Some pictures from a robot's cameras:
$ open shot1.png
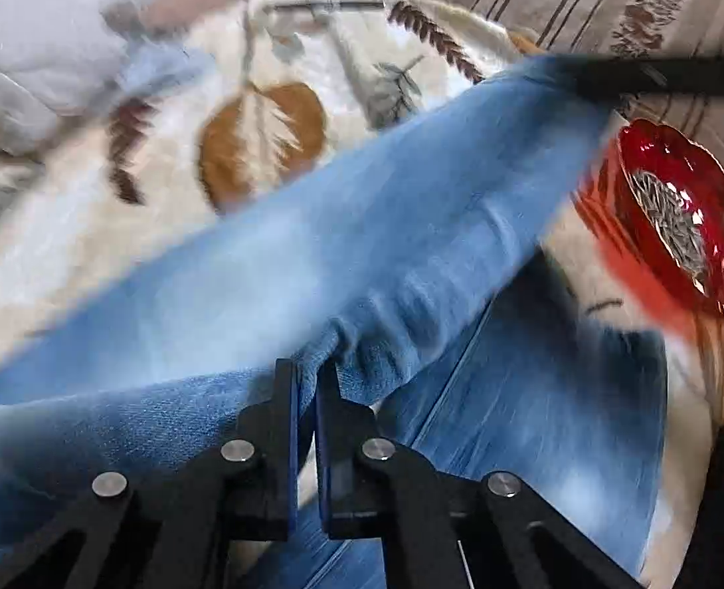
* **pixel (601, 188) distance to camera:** 29.7 centimeters
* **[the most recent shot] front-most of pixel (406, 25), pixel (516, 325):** pixel (516, 325)
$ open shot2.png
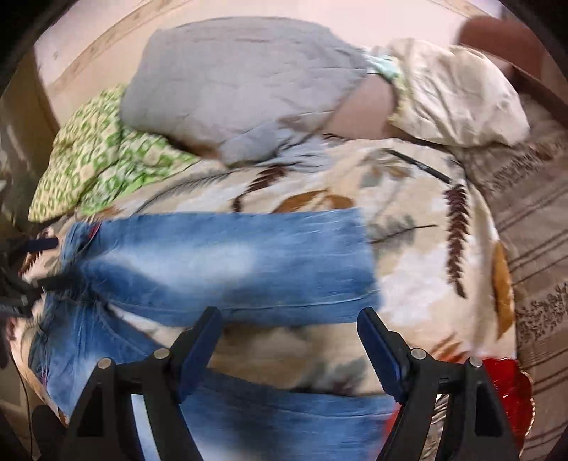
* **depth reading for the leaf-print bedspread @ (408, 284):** 23.8 centimeters
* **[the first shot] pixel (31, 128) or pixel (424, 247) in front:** pixel (424, 247)
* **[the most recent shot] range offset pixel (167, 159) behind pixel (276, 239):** 12.4 centimeters
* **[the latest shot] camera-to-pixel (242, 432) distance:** 14.8 centimeters
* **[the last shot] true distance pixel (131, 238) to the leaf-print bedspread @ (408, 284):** 41.2 centimeters
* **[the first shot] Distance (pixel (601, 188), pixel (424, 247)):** 25.5 centimeters
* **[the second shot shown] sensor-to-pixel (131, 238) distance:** 29.1 centimeters
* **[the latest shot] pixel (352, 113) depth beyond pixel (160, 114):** 6.2 centimeters
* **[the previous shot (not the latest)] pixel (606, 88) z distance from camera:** 12.9 centimeters
